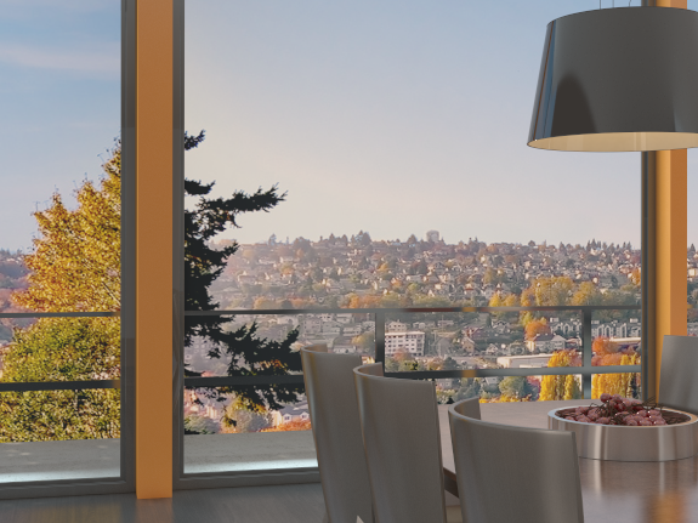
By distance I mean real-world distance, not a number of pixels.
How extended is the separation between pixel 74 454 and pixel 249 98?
2.13 meters

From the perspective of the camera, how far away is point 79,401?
18.8 ft

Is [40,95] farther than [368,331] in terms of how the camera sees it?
No

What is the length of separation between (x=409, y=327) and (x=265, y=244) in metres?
0.96

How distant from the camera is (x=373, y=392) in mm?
2754

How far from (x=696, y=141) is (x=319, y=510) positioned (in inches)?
115

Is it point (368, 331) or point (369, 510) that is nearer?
point (369, 510)

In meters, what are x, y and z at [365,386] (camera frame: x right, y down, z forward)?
(0.04, 0.32, 2.78)

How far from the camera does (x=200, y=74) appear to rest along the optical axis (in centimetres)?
587

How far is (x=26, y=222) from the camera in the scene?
5.65 metres

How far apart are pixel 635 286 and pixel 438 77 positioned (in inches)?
69.1

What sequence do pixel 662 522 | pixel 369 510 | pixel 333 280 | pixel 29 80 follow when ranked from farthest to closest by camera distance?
pixel 333 280
pixel 29 80
pixel 369 510
pixel 662 522

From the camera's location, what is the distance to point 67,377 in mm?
5707

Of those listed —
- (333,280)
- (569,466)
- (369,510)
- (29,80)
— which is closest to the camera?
(569,466)

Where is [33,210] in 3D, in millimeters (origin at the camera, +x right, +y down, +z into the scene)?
(-1657, -268, 5658)

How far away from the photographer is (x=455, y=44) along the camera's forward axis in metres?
6.23

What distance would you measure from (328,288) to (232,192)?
759 millimetres

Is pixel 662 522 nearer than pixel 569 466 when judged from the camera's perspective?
No

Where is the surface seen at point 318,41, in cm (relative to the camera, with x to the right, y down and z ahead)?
(-17, -123, 603)

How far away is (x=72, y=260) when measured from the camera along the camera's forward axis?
5.71m

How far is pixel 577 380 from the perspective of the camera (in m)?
6.44

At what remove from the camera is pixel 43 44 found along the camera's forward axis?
18.6ft

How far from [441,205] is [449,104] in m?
0.59
